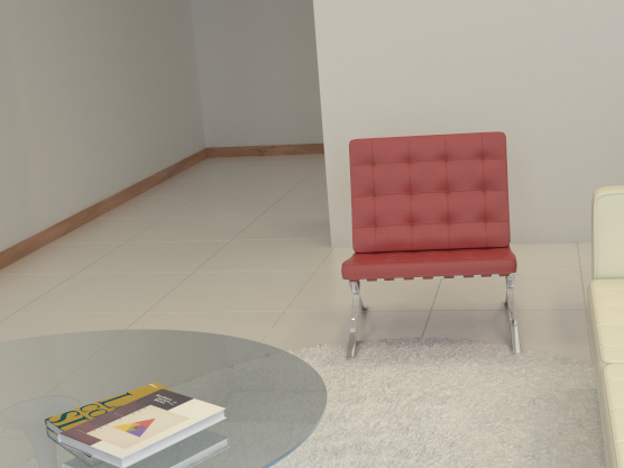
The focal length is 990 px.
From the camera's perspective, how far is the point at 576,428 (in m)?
3.23

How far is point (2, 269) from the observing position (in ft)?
19.5

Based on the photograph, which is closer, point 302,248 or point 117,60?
point 302,248

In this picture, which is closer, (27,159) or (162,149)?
(27,159)

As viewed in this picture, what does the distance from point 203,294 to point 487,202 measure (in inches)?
63.3

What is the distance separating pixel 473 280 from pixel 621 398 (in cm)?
258

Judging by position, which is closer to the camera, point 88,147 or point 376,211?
point 376,211

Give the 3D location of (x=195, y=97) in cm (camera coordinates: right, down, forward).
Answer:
(-107, -127, 928)

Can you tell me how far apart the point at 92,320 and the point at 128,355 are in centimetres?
179

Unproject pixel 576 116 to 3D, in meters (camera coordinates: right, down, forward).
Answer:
(1.44, -0.64, 5.34)

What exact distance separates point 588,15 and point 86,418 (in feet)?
12.1

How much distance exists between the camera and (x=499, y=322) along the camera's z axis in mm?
4327

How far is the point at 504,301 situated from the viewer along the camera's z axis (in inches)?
178

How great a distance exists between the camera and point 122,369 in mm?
2995

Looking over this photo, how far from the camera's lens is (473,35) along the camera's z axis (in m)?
5.36

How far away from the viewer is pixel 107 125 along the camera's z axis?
24.3 ft

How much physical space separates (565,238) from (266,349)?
293 centimetres

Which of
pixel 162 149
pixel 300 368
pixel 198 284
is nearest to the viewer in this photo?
pixel 300 368

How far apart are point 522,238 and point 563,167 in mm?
462

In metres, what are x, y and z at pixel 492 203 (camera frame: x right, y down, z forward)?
(0.79, -0.13, 4.31)

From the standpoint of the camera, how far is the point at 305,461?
3.18m

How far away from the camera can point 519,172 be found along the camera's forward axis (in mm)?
5483

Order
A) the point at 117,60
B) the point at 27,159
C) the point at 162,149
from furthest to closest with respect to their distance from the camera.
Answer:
the point at 162,149 > the point at 117,60 > the point at 27,159
